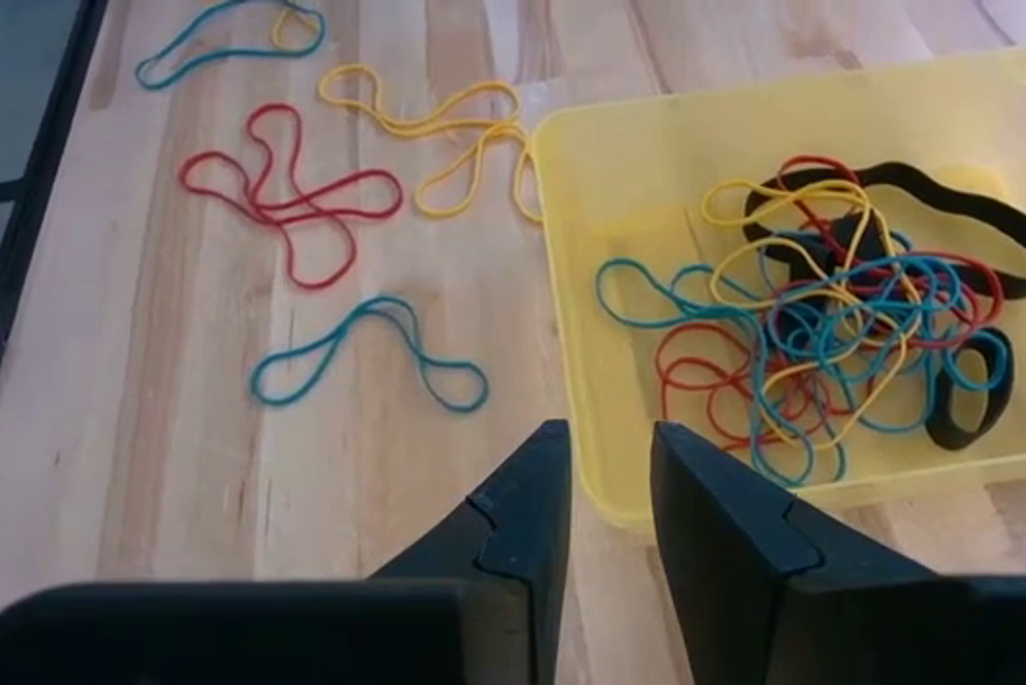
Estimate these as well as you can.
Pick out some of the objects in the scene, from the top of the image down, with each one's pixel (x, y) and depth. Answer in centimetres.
red rubber band: [251, 204], 35.8 cm
blue rubber band: [392, 309], 32.0 cm
red rubber band: [801, 387], 27.9 cm
black elastic band: [941, 425], 26.1 cm

